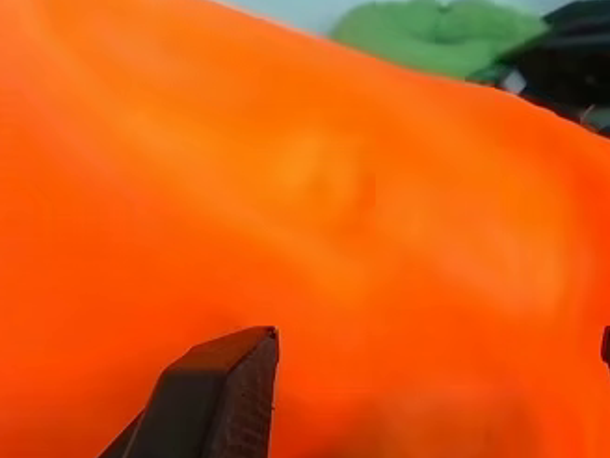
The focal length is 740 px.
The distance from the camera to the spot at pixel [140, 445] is 7.1 centimeters.
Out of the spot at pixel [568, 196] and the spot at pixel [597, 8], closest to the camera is the spot at pixel [568, 196].
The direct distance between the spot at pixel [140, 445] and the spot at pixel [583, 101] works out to 19.5 centimeters.
